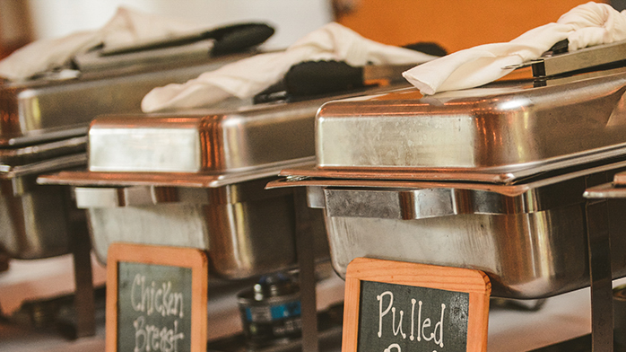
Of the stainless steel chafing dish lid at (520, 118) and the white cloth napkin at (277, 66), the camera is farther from the white cloth napkin.
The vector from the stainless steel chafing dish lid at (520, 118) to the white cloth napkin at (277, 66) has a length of 55 cm.
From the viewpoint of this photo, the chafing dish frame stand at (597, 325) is 131 cm away.
